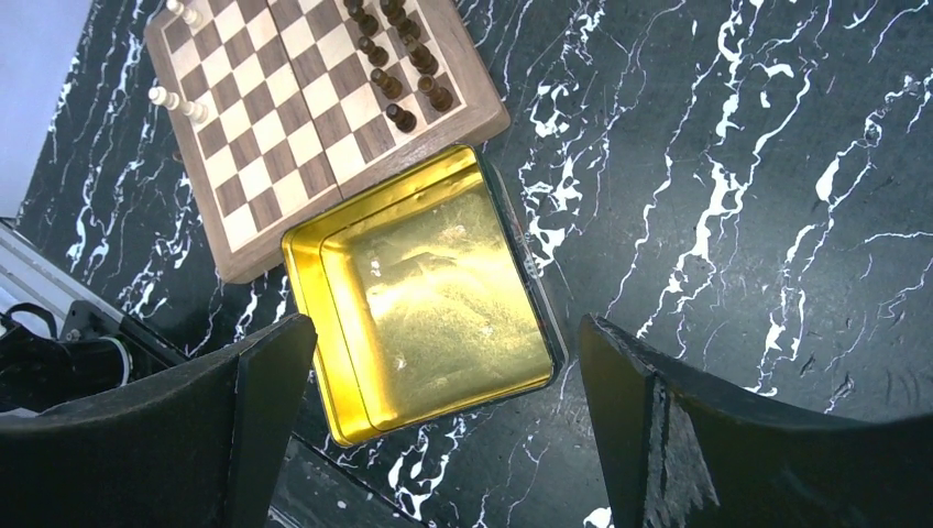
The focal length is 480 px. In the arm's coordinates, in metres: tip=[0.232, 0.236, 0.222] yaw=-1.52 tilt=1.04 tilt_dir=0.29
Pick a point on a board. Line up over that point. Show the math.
Board: at (296, 143)
Where the gripper would land: (548, 324)
Error right in the image ≈ -0.213 m
Error up in the image ≈ 0.152 m
Image right, in the arm's axes = (cos(yaw), sin(yaw)) = (cos(-1.52), sin(-1.52)) = (0.051, -0.999)
Image up, in the arm's axes = (-sin(yaw), cos(yaw)) = (0.999, 0.051)
Move = error right * image right + error up * image up = -0.213 * (0.051, -0.999) + 0.152 * (0.999, 0.051) = (0.141, 0.221) m
New position = tip + move = (0.232, 0.236) + (0.141, 0.221) = (0.373, 0.457) m
Length of the move = sqrt(0.141^2 + 0.221^2) = 0.262 m
Lined up to begin with (within 0.02 m)? 0.262 >= 0.02, so no
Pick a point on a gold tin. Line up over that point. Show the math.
Gold tin: at (419, 292)
Where the gripper would land: (548, 324)
Error right in the image ≈ -0.111 m
Error up in the image ≈ 0.026 m
Image right, in the arm's axes = (cos(yaw), sin(yaw)) = (cos(-1.52), sin(-1.52)) = (0.051, -0.999)
Image up, in the arm's axes = (-sin(yaw), cos(yaw)) = (0.999, 0.051)
Move = error right * image right + error up * image up = -0.111 * (0.051, -0.999) + 0.026 * (0.999, 0.051) = (0.020, 0.112) m
New position = tip + move = (0.232, 0.236) + (0.020, 0.112) = (0.252, 0.348) m
Length of the move = sqrt(0.020^2 + 0.112^2) = 0.114 m
Lined up to begin with (within 0.02 m)? 0.114 >= 0.02, so no
